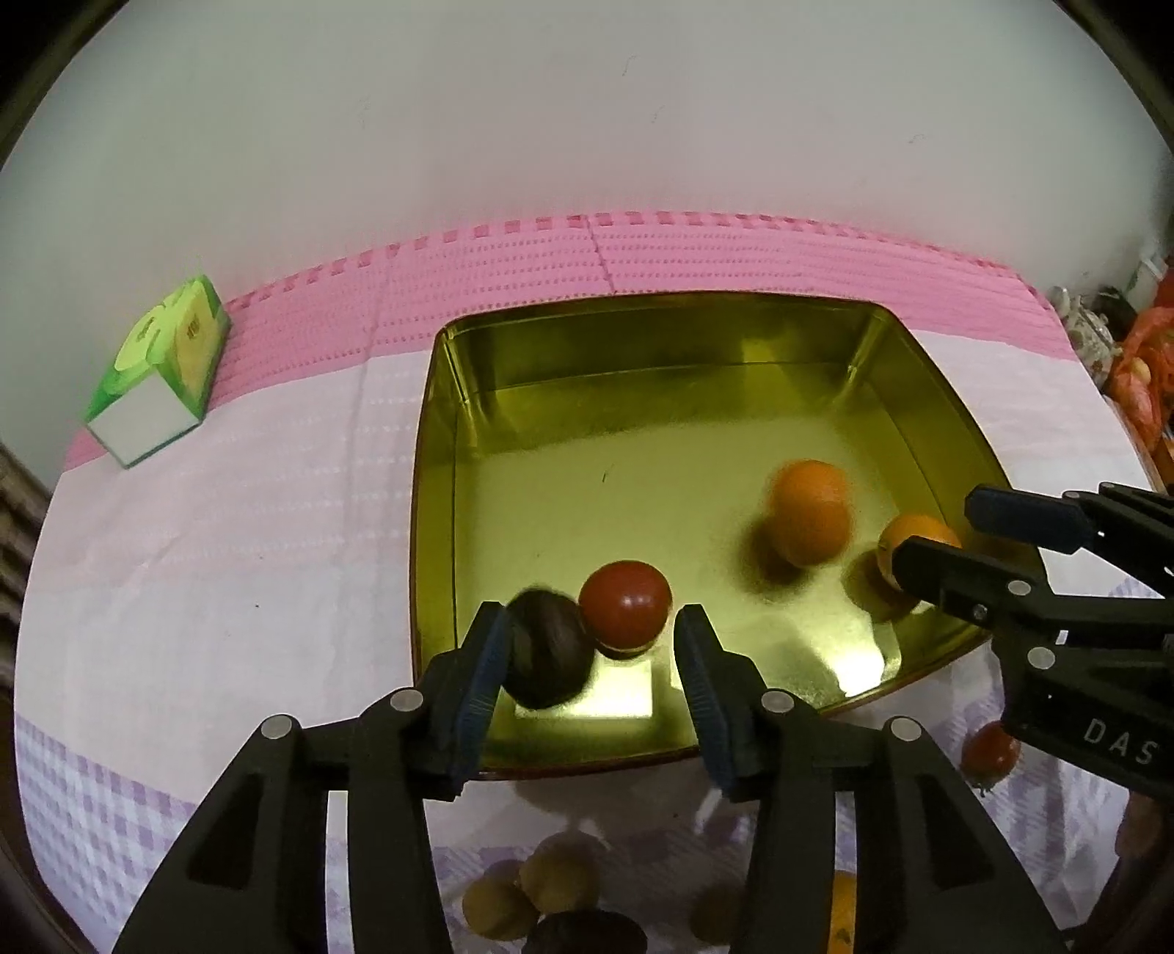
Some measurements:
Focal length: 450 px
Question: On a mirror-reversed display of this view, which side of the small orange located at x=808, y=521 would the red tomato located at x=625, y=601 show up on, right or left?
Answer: right

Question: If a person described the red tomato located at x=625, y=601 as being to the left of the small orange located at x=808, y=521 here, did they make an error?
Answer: no

